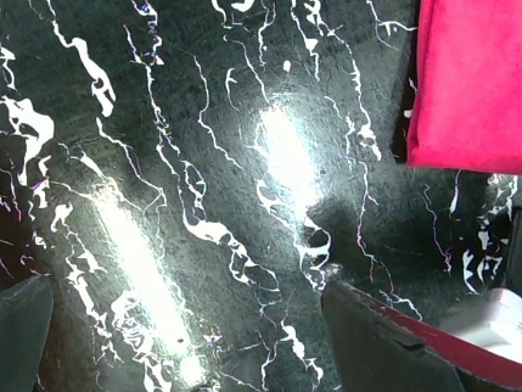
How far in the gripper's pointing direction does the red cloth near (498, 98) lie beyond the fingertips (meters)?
Approximately 0.178 m
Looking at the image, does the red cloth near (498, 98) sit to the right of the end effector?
Yes
